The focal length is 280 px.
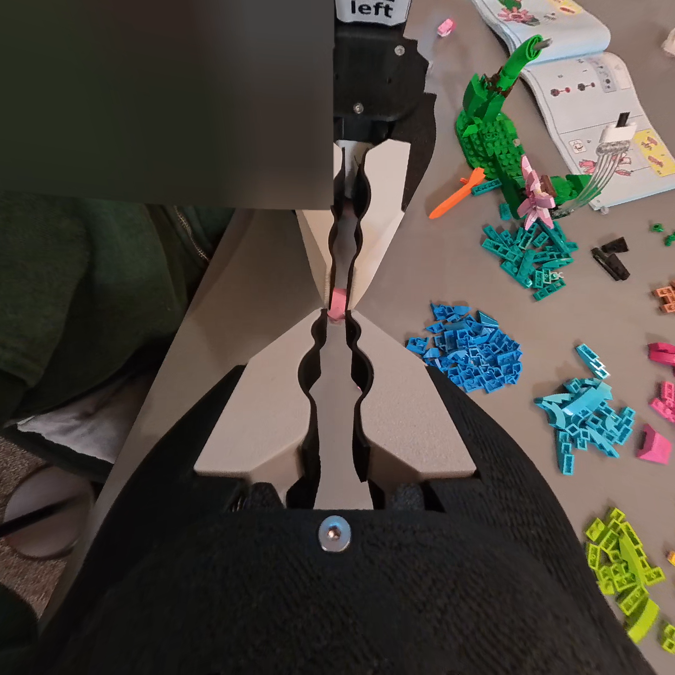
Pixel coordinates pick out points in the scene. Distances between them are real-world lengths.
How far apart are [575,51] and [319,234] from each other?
438mm

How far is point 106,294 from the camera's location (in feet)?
0.62

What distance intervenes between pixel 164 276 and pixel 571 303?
0.35m

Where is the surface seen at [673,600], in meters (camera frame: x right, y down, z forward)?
(0.253, 0.198, 0.213)

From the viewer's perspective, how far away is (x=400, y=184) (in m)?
0.16

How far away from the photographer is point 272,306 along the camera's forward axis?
0.799ft

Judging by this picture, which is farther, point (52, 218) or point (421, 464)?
point (52, 218)

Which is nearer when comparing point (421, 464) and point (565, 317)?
point (421, 464)

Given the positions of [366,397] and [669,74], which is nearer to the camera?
[366,397]

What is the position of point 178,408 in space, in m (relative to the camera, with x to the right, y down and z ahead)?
(-0.123, 0.055, 0.219)

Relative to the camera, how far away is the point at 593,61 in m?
0.33

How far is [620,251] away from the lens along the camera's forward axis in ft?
0.92

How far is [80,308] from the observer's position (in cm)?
18.3

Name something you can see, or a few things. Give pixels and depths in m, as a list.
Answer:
- green plant build [493,146]: 0.288 m
- pink brick [337,299]: 0.161 m

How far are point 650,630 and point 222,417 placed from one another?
0.35 meters

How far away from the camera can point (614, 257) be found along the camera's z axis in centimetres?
27.6

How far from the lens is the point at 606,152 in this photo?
198mm

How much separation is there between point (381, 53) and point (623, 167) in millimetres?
318
